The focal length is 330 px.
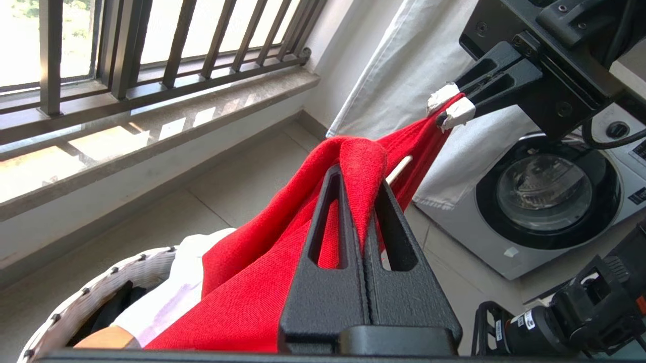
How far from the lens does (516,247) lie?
57.89 inches

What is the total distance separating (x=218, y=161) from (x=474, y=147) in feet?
2.601

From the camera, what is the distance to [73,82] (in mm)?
639

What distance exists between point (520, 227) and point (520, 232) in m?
0.024

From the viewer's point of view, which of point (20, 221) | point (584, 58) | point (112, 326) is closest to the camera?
point (584, 58)

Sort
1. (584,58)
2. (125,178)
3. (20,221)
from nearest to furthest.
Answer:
(584,58), (20,221), (125,178)

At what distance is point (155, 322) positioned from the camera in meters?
0.448

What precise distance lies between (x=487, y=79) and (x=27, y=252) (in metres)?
0.785

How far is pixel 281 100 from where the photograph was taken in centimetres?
119.4

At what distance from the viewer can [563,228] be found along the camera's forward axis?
132.6cm

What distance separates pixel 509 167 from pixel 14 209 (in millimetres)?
1536

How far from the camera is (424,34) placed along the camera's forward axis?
0.700 m

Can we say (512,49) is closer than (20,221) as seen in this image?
Yes

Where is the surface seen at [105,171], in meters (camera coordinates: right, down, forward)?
(-0.432, -0.025, 0.636)

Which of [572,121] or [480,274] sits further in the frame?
[480,274]

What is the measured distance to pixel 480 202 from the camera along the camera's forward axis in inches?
56.43

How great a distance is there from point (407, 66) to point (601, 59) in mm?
548

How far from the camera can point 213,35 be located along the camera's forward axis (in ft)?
2.631

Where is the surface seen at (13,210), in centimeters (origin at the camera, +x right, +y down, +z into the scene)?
(-49.7, 4.3, 51.6)

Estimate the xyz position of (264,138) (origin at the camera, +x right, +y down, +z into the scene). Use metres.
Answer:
(-0.253, -0.188, 1.364)

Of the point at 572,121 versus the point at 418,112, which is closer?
the point at 572,121

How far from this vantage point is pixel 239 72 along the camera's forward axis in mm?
972

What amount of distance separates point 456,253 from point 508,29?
147.2cm
